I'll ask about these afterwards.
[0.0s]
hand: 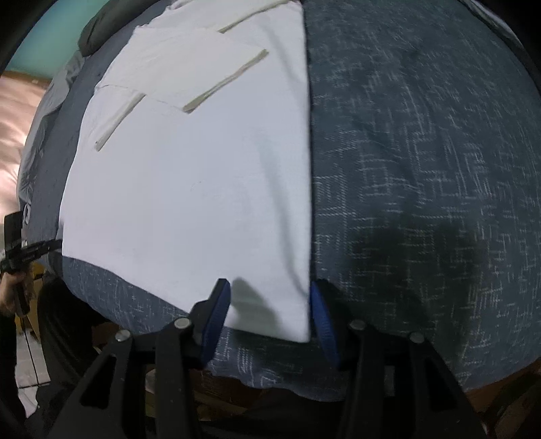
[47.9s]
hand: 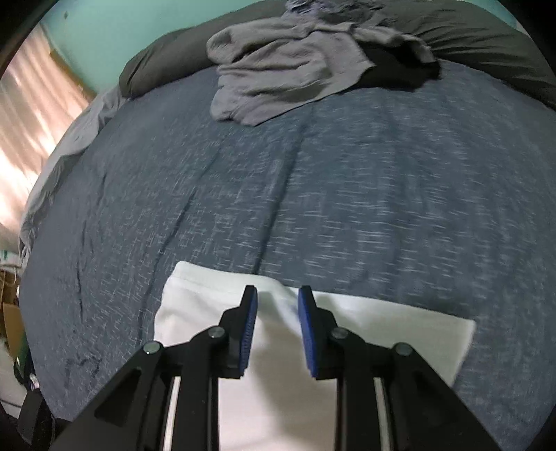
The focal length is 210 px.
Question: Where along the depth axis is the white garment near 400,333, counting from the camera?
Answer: 11.7 cm

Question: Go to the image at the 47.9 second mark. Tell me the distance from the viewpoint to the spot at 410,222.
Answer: 15.5 cm

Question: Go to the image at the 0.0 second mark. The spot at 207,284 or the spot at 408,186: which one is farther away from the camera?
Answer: the spot at 207,284

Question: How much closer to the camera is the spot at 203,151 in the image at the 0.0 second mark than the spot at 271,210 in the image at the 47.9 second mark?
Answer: 5.0 cm

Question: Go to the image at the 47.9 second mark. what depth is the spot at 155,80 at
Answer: 58.8 cm

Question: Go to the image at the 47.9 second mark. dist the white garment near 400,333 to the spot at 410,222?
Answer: 9.1 cm

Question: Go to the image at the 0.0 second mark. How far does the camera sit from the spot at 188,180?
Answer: 14.5 cm

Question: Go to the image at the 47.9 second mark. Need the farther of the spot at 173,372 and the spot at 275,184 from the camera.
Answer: the spot at 275,184

